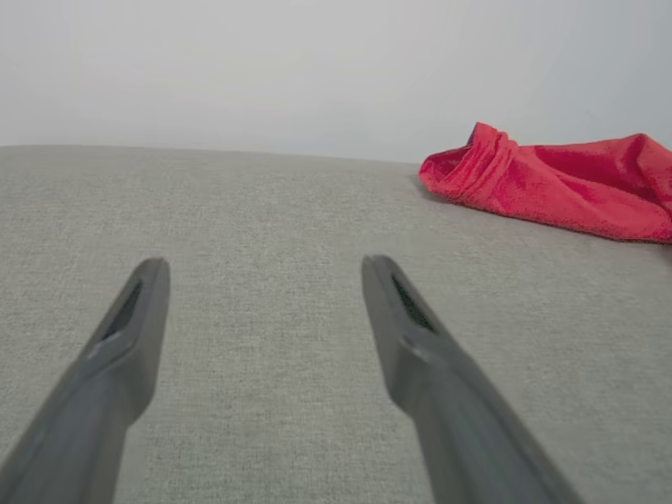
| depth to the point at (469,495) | 0.067 m. |
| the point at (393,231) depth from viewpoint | 0.368 m. |
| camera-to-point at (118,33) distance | 0.480 m. |
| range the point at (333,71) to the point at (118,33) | 0.245 m. |
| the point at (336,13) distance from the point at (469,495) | 0.529 m. |
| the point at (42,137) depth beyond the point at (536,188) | 0.137 m. |
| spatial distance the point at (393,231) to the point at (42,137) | 0.449 m. |
